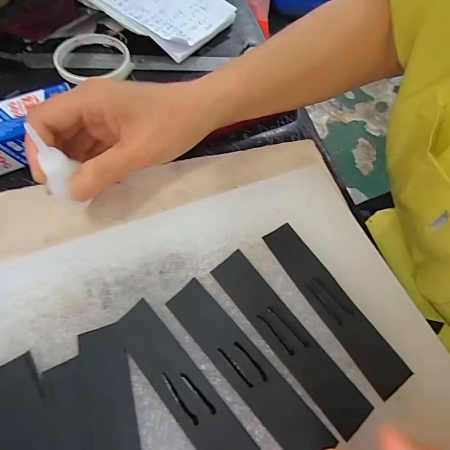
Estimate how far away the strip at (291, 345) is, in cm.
19.8
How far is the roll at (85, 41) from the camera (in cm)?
38.0
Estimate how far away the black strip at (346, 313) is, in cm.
21.2
